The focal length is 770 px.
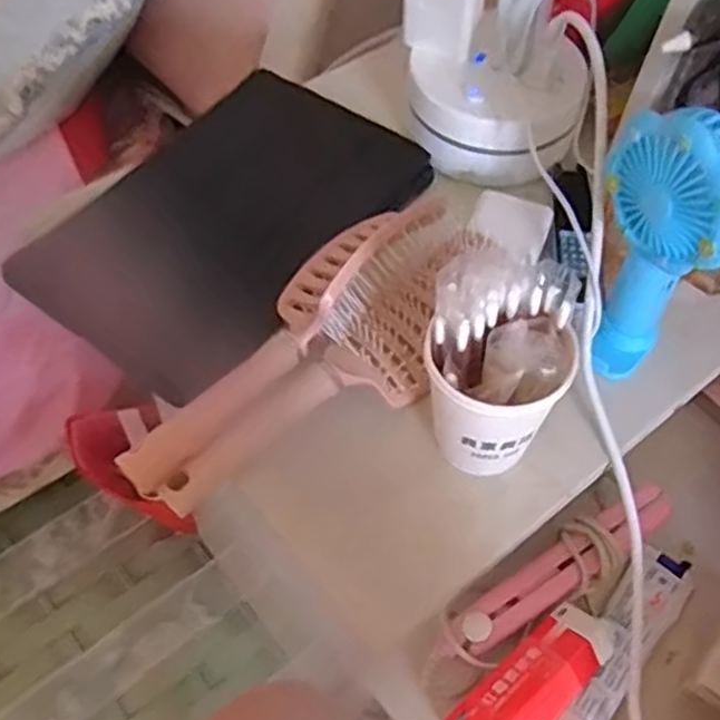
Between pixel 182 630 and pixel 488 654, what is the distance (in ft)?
2.498

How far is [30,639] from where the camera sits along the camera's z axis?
1.097m

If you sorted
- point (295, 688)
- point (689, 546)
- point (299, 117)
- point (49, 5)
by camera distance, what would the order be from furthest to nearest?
point (49, 5), point (295, 688), point (299, 117), point (689, 546)

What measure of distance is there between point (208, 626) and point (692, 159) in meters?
0.956

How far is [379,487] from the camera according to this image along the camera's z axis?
1.391 feet

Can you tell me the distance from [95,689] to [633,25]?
3.319ft

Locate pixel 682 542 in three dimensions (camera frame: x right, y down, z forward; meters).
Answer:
(0.222, 0.125, 0.507)

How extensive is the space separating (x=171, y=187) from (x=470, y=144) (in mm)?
201

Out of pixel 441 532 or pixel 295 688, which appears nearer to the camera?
pixel 441 532

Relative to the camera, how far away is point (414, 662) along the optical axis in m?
0.449

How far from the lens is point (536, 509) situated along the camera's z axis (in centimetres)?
41.1

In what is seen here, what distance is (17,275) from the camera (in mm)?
514

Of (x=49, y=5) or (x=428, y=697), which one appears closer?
(x=428, y=697)

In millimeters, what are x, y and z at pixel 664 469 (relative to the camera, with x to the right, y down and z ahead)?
(206, 74, 504)

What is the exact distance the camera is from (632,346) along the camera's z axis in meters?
0.458

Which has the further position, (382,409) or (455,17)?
(455,17)

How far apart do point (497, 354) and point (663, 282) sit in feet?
0.397

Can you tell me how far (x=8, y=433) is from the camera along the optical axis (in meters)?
1.019

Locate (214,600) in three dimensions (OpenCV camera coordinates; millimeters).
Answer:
(-209, 347, 1112)

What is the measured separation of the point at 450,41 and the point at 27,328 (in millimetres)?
679

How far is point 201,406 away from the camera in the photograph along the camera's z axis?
1.364 feet

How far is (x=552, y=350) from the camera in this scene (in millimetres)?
362

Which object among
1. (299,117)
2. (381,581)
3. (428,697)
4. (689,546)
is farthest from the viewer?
(299,117)
